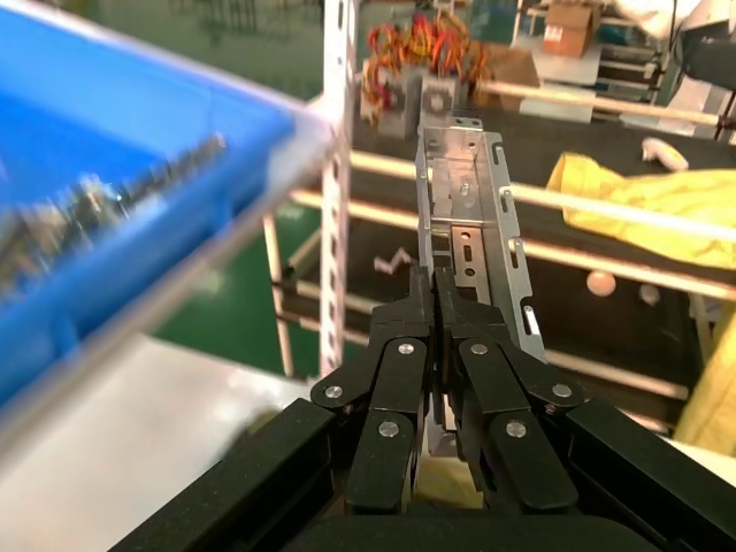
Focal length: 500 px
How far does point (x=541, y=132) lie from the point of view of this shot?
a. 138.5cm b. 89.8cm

a

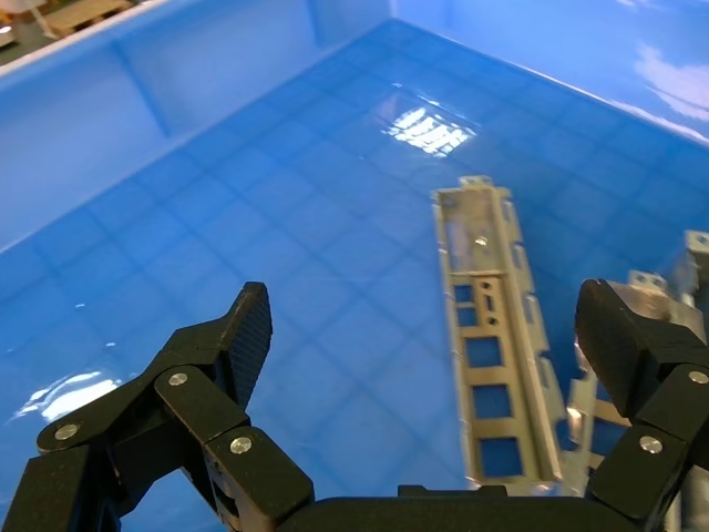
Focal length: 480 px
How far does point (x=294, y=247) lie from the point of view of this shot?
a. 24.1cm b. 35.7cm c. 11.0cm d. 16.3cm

a

